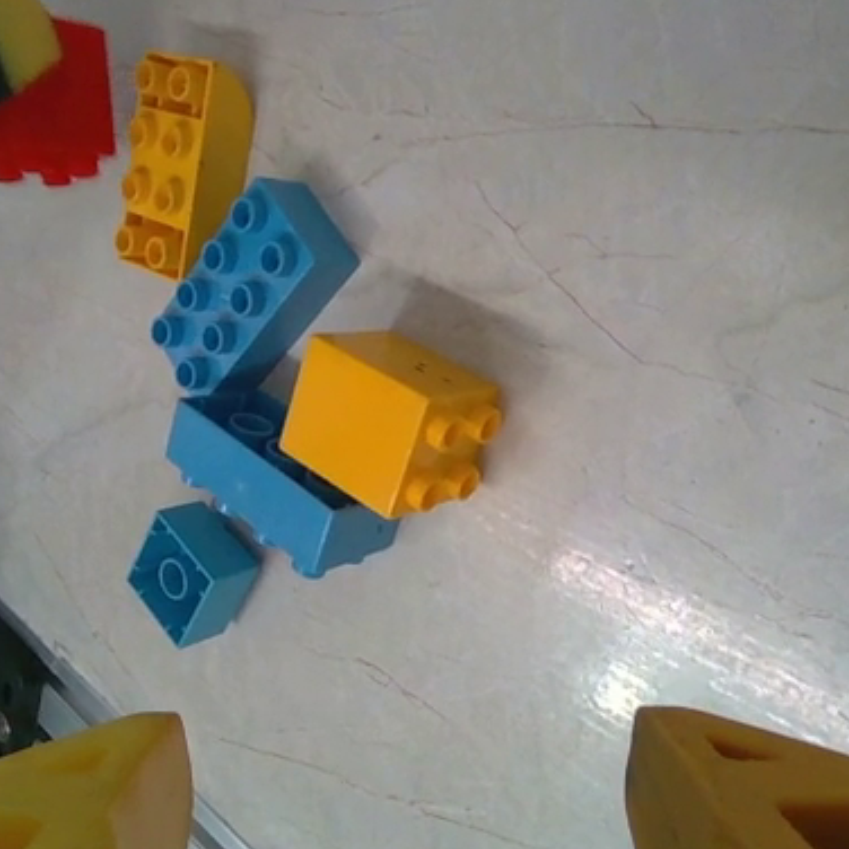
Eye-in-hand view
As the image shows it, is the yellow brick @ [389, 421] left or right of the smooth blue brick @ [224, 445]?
Right
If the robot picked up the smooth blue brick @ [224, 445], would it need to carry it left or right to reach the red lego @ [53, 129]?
Left
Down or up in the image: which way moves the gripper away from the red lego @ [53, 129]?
Down
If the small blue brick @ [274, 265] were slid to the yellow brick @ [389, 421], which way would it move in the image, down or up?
Down
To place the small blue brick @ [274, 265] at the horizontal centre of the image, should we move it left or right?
Right
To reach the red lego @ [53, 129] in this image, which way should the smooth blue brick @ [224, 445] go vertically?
Up
